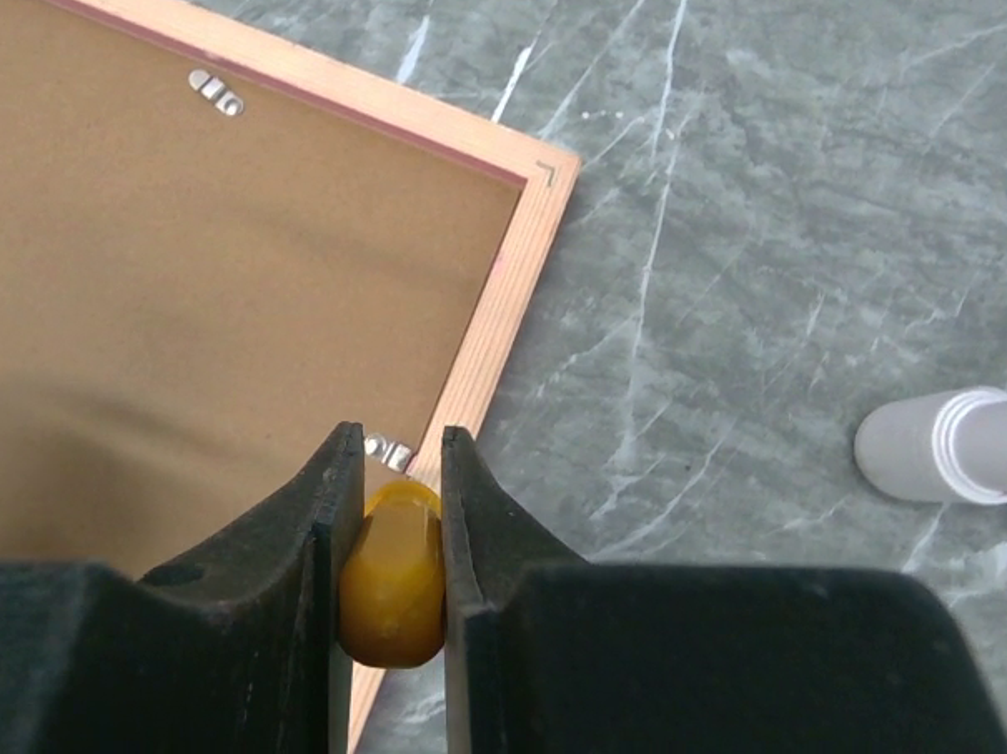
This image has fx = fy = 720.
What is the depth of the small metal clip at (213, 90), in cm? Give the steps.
Physical span ≈ 2.4 cm
Opposite edges: (192, 72), (240, 112)
Span in the image = √((240 - 192)² + (112 - 72)²) = 62 px
Depth = focal length × physical span / span in the image = 720 × 2.4 / 62 = 27.9 cm
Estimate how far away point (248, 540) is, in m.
0.087
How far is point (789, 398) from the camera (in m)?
0.262
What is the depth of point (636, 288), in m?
0.266
